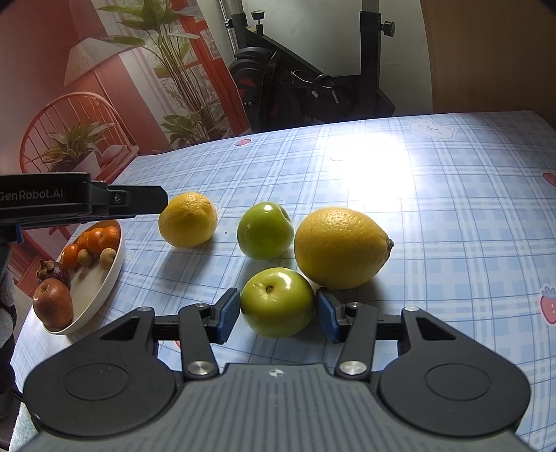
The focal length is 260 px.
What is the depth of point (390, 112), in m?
0.78
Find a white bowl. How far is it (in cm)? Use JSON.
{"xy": [108, 278], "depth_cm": 22.8}
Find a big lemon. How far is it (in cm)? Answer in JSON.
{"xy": [341, 248], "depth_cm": 14.0}
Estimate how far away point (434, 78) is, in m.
0.32
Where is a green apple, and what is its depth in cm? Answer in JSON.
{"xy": [277, 301], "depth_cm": 11.9}
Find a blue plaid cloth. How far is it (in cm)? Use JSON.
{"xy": [452, 209], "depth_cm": 17.9}
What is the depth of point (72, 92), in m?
0.53
